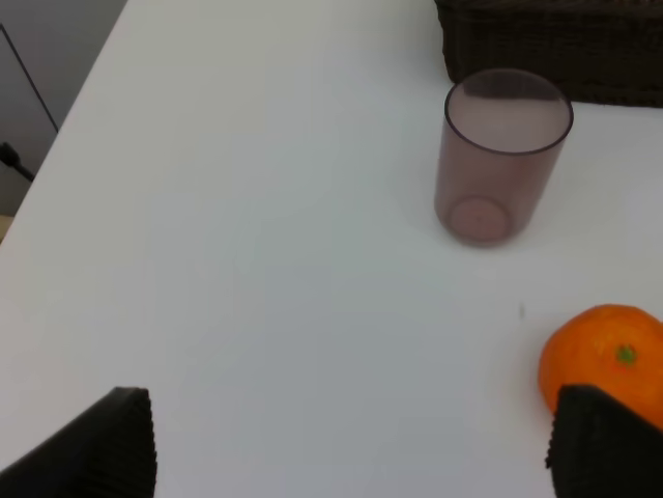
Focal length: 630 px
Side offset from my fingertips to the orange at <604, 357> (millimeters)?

Right by 131 millimeters

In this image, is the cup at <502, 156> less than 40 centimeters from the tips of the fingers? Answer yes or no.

Yes

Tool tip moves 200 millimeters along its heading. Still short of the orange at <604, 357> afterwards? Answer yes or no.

No

